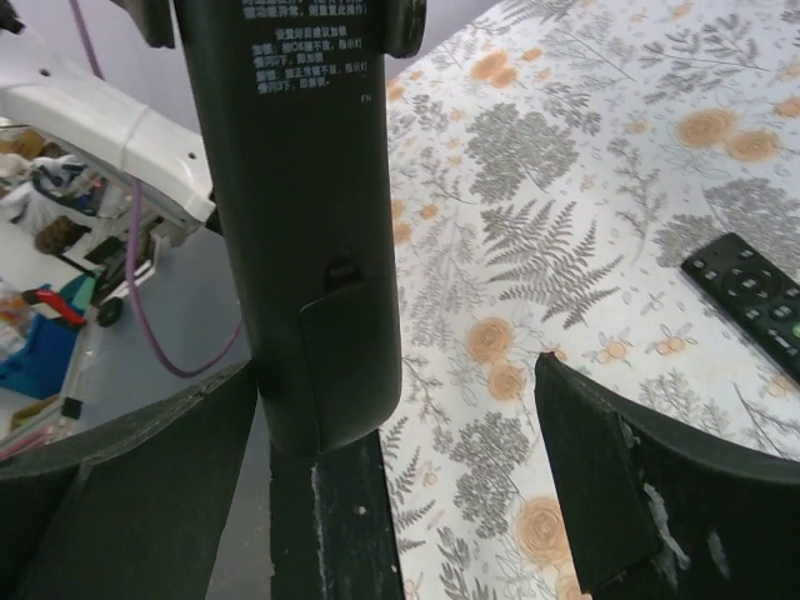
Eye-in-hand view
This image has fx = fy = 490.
**Question:** Distance of the battery cover at (351, 363) from the gripper fingertips (cm)? Reply in plain English.
**Answer:** Distance from the fingertips to the battery cover at (351, 363): 1.7cm.

